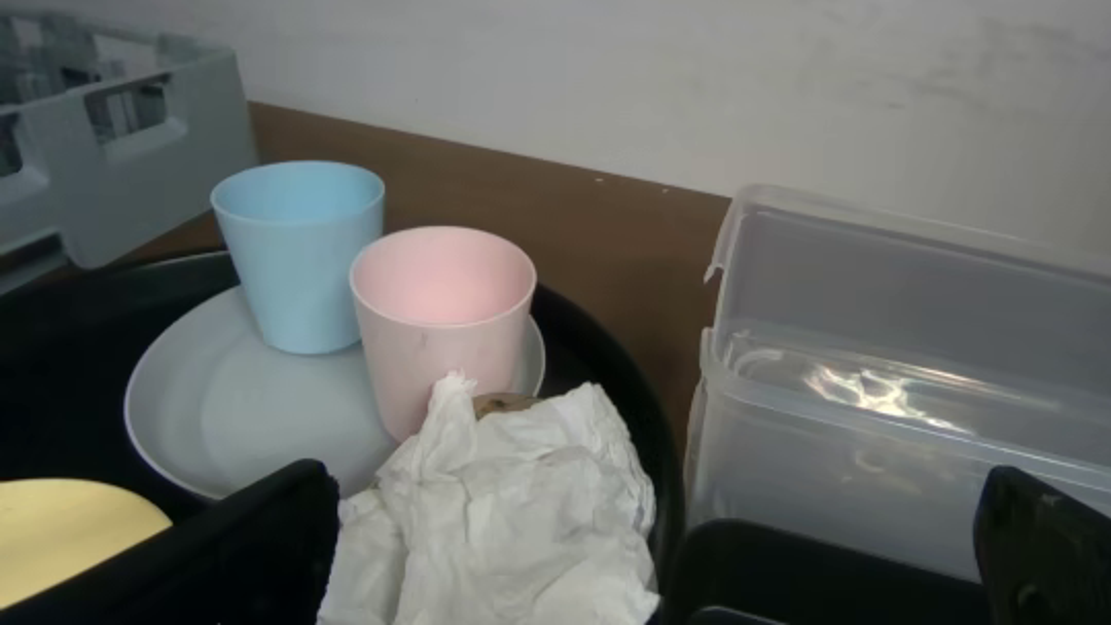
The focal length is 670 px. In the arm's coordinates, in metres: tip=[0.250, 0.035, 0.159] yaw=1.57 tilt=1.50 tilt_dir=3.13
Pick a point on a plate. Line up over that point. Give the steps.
Plate: at (239, 408)
Spot straight below the gripper: below the image
Gap right in the image ≈ -0.178 m
Gap up in the image ≈ 0.173 m
Image right, in the arm's axes = (cos(yaw), sin(yaw)) = (cos(1.57), sin(1.57)) = (0.001, 1.000)
Image up, in the arm's axes = (-sin(yaw), cos(yaw)) = (-1.000, 0.001)
Move = gap right × image right + gap up × image up = -0.178 × (0.001, 1.000) + 0.173 × (-1.000, 0.001) = (-0.173, -0.178) m
Goal = tip + move = (0.250, 0.035) + (-0.173, -0.178) = (0.077, -0.143) m
Length of the move = √((-0.173)² + (-0.178)²) = 0.248 m
Lined up before moving (within 0.02 m)? 0.248 ≥ 0.02, so no
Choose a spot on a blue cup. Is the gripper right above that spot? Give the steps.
Blue cup: at (299, 194)
Spot straight below the gripper: below the image
Gap right in the image ≈ -0.181 m
Gap up in the image ≈ 0.259 m
Image right, in the arm's axes = (cos(yaw), sin(yaw)) = (cos(1.57), sin(1.57)) = (0.001, 1.000)
Image up, in the arm's axes = (-sin(yaw), cos(yaw)) = (-1.000, 0.001)
Move = gap right × image right + gap up × image up = -0.181 × (0.001, 1.000) + 0.259 × (-1.000, 0.001) = (-0.259, -0.181) m
Goal = tip + move = (0.250, 0.035) + (-0.259, -0.181) = (-0.009, -0.146) m
Length of the move = √((-0.259)² + (-0.181)²) = 0.316 m
Lined up (within 0.02 m)? 0.316 ≥ 0.02, so no
